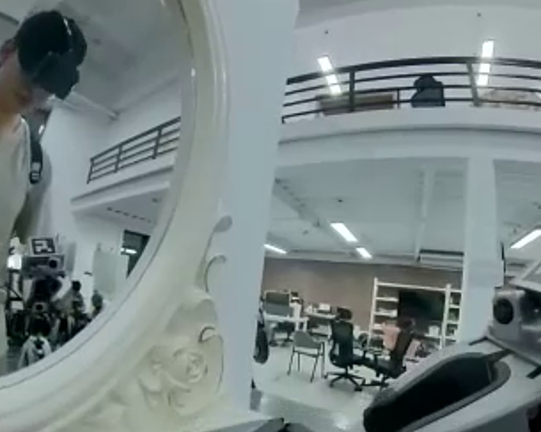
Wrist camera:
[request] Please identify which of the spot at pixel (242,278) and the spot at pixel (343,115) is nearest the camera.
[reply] the spot at pixel (242,278)
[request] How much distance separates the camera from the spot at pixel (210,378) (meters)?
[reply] ~0.35m
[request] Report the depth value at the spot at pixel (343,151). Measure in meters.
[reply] ~2.62m
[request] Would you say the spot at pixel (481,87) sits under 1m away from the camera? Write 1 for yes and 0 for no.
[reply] 0
